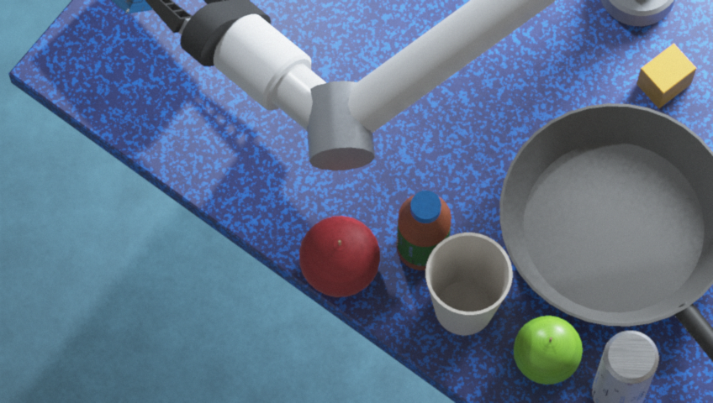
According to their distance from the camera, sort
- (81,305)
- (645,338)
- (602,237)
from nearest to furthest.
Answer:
(645,338)
(602,237)
(81,305)

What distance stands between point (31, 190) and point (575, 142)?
3.033ft

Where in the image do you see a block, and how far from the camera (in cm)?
(666,75), 274.4 cm

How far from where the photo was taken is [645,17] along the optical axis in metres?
2.784

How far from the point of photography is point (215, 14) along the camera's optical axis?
2.578m

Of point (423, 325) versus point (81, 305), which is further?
point (81, 305)

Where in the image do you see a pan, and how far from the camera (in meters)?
(614,217), 2.734 meters

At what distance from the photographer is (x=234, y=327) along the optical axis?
11.004 ft

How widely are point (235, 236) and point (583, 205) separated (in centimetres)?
36.0

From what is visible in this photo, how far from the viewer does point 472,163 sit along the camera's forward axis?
2757 mm

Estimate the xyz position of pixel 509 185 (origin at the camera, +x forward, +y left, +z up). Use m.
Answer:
(2.707, -0.155, 0.017)

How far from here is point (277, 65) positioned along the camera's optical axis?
2557 mm

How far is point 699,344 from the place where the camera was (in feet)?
8.687

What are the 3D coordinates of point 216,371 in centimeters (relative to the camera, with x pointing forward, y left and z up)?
(333.5, 17.6, -21.4)

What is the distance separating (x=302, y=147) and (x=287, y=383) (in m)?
0.636

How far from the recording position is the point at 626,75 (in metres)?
2.791

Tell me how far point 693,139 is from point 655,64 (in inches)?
3.55

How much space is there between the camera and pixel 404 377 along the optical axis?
3.334 meters

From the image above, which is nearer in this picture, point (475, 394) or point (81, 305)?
point (475, 394)
